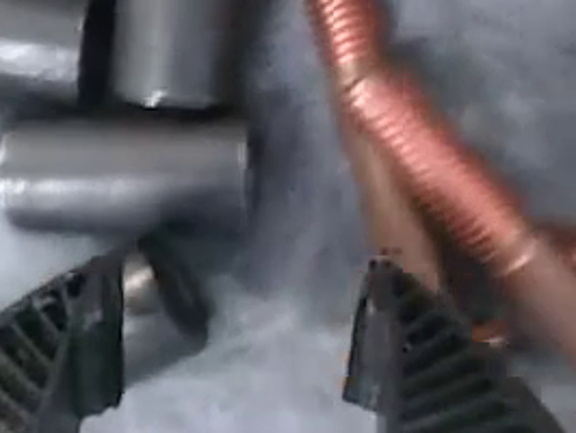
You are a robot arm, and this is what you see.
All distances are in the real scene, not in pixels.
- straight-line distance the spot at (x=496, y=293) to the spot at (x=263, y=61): 1.9 in.
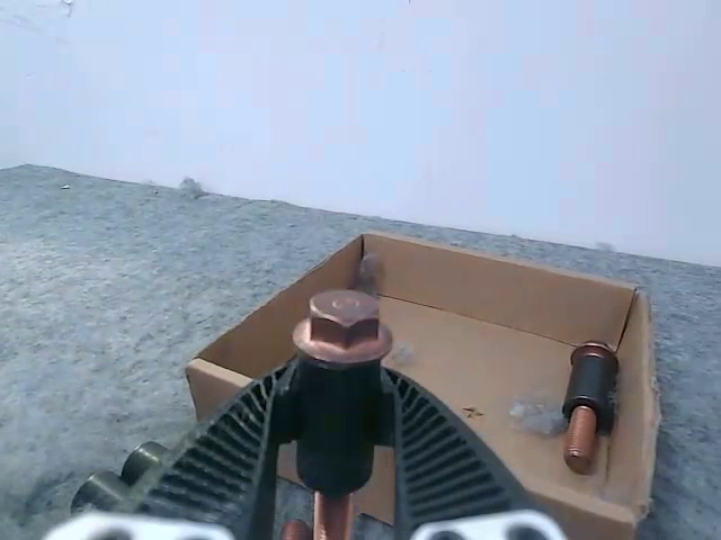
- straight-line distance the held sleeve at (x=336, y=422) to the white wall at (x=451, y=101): 13.1 in.
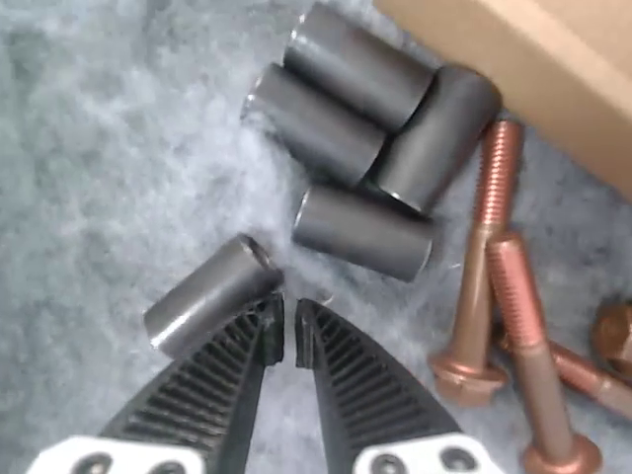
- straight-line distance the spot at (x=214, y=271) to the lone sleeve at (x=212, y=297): 0.3 in.
